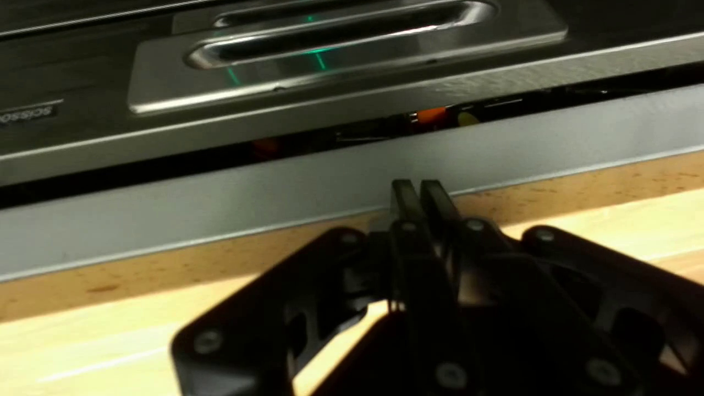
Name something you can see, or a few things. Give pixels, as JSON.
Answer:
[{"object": "grey metal rail", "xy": [220, 201]}]

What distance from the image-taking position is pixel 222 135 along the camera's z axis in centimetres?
18.1

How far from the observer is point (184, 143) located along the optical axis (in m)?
0.18

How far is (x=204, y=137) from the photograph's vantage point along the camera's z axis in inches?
7.10
